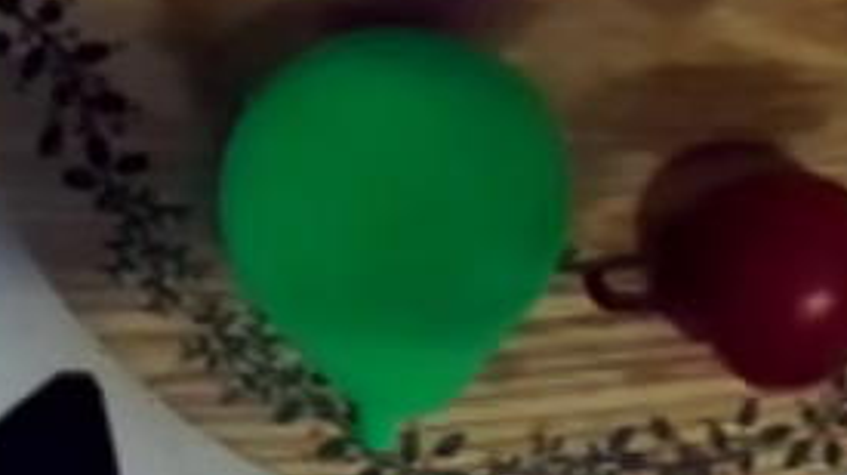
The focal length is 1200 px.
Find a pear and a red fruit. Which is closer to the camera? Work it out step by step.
Pear: pixel (386, 211), depth: about 22.8 cm
Red fruit: pixel (786, 269), depth: about 26.1 cm
Depths: 22.8 < 26.1
Closer: pear
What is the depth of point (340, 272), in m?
0.23
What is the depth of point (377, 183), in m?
0.23
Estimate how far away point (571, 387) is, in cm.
29.6
